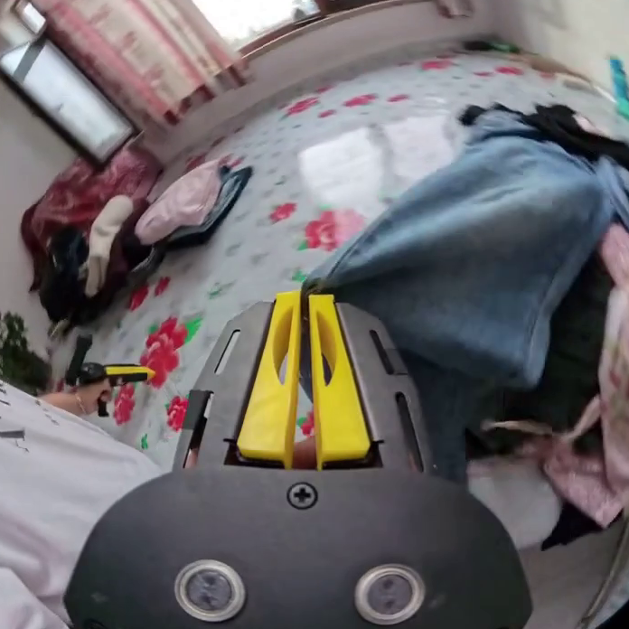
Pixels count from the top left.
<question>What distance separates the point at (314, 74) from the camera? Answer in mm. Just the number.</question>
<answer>1192</answer>
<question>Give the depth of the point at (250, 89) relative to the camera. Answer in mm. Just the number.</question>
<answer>1213</answer>
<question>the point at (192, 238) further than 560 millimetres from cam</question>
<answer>Yep.</answer>
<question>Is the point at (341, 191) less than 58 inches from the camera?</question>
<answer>Yep.</answer>
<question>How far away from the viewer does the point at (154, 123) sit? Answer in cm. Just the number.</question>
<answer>124.2</answer>
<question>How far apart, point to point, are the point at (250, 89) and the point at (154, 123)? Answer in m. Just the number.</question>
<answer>0.730</answer>
